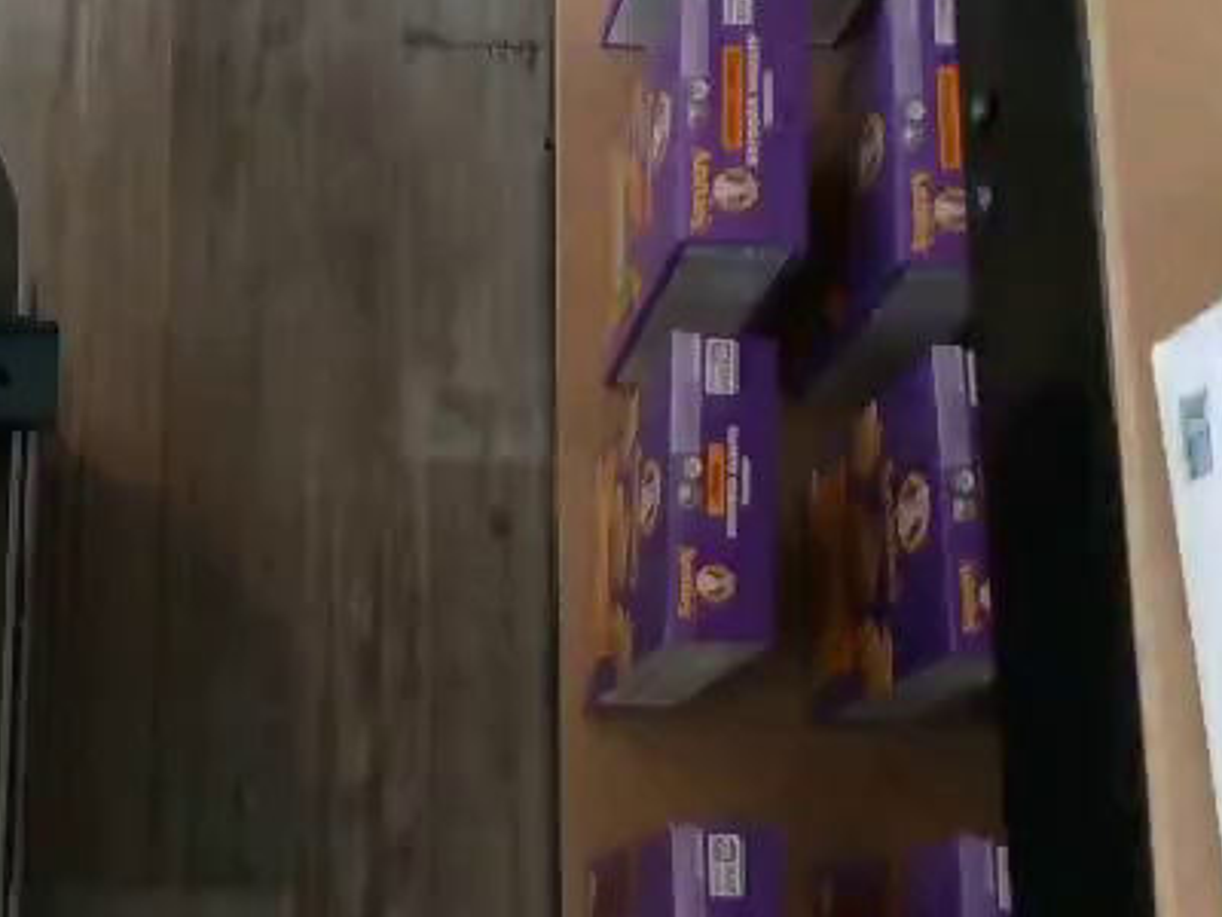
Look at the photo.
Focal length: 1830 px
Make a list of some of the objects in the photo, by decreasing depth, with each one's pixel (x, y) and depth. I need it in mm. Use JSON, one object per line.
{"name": "purple box", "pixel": [896, 524], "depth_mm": 851}
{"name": "purple box", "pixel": [688, 490], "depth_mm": 793}

